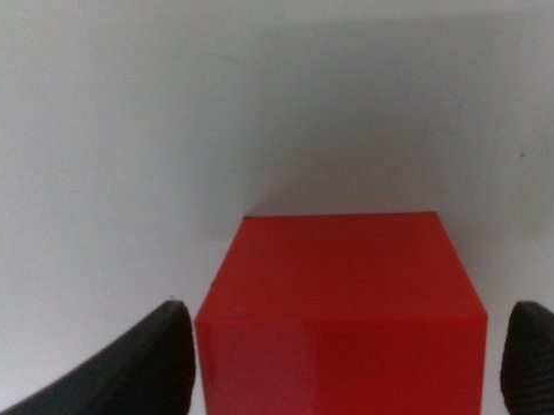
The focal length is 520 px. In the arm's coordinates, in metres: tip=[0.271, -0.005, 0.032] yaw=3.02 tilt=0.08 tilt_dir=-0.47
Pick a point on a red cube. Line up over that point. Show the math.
Red cube: at (341, 322)
Spot straight below the gripper: (349, 345)
Gap right in the image ≈ -0.001 m
Gap up in the image ≈ 0.017 m
Image right, in the arm's axes = (cos(yaw), sin(yaw)) = (cos(3.02), sin(3.02)) = (-0.993, 0.121)
Image up, in the arm's axes = (-sin(yaw), cos(yaw)) = (-0.121, -0.993)
Move = gap right × image right + gap up × image up = -0.001 × (-0.993, 0.121) + 0.017 × (-0.121, -0.993) = (-0.001, -0.017) m
Goal = tip + move = (0.271, -0.005) + (-0.001, -0.017) = (0.270, -0.022) m
Length of the move = √((-0.001)² + (-0.017)²) = 0.017 m
Lined up before moving (within 0.02 m)? 0.017 < 0.02, so yes
